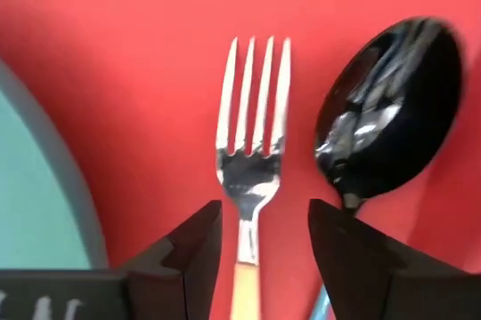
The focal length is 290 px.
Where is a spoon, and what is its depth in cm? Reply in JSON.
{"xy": [388, 112], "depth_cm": 8.2}
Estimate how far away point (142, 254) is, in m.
0.064
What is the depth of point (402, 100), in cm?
8.0
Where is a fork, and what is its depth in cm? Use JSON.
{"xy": [248, 172], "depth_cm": 11.5}
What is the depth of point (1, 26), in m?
0.129
